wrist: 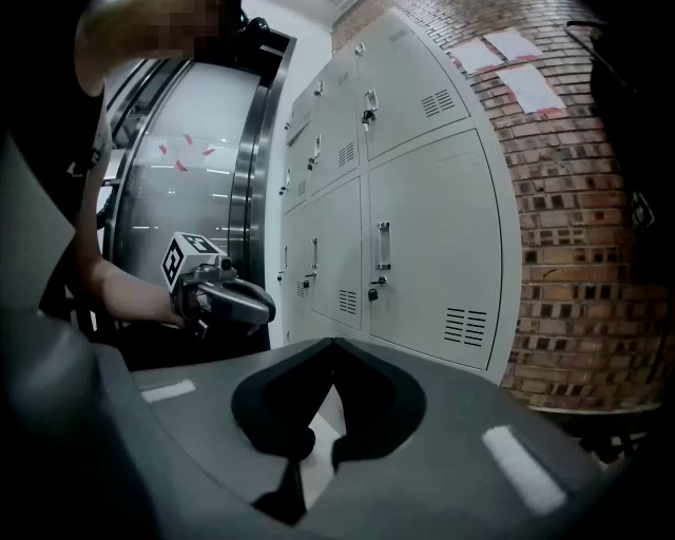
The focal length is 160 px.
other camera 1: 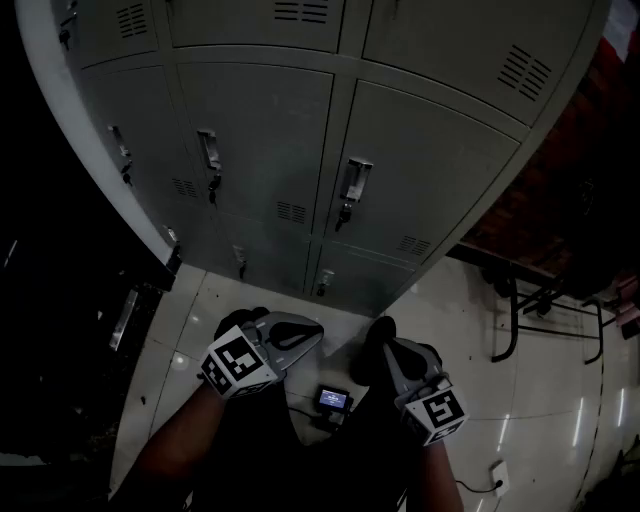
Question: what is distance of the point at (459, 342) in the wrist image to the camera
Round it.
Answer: 23 centimeters

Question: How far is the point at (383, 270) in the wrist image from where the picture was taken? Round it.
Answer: 36 centimeters

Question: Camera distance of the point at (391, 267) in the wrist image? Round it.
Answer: 34 centimeters

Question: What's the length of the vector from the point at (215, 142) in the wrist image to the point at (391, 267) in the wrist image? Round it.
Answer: 135 centimeters

